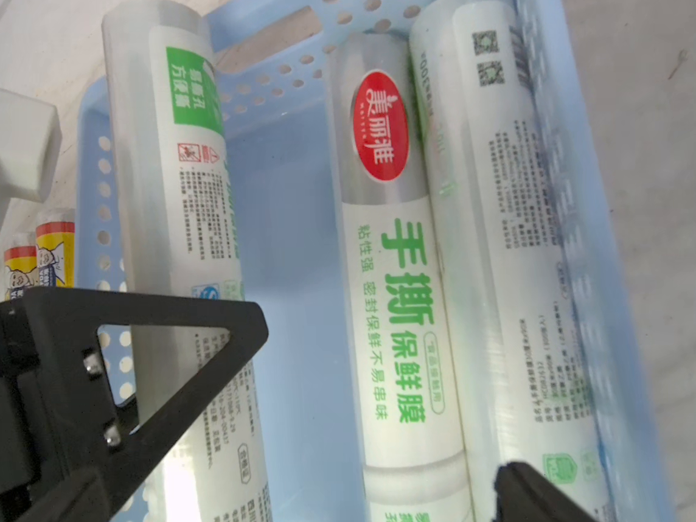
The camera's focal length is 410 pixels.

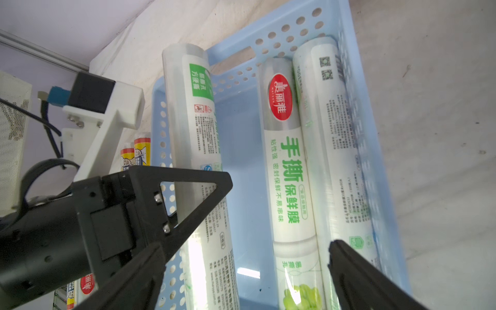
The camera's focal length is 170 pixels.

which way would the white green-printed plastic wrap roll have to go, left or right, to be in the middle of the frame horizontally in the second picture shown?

left

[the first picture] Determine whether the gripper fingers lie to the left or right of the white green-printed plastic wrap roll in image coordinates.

left

